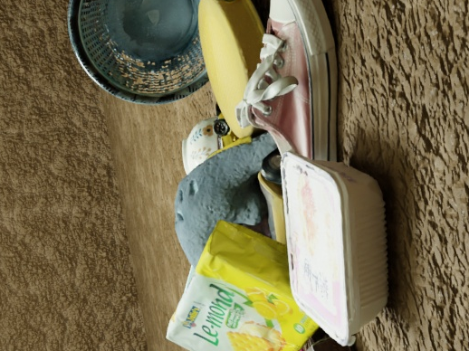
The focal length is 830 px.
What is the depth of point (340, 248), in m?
0.783
